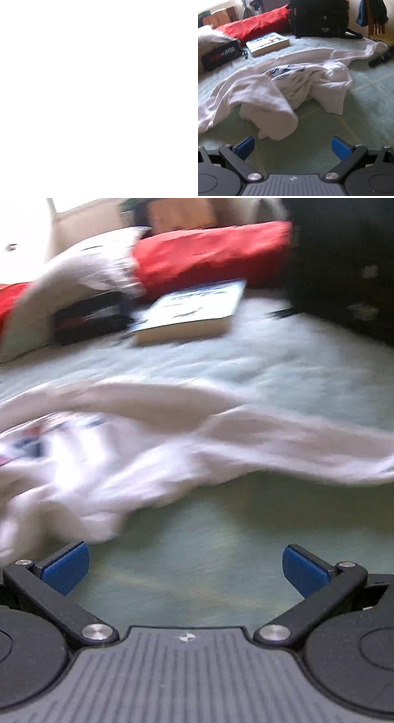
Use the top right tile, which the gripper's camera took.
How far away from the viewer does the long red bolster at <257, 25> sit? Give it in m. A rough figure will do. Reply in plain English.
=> Measured from the camera, the long red bolster at <257, 25> is 0.76 m away.
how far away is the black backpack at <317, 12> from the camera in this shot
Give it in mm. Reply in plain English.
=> The black backpack at <317, 12> has a depth from the camera of 619 mm.
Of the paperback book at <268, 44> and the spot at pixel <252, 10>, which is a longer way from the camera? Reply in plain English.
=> Of the paperback book at <268, 44> and the spot at pixel <252, 10>, the one farther from the camera is the spot at pixel <252, 10>.
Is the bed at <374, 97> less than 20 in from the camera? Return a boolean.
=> True
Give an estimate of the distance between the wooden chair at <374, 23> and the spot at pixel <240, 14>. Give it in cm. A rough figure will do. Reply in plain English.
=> distance from the wooden chair at <374, 23> to the spot at pixel <240, 14> is roughly 183 cm
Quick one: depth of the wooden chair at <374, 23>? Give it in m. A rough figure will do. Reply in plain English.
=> The wooden chair at <374, 23> appears at a camera distance of 1.02 m.
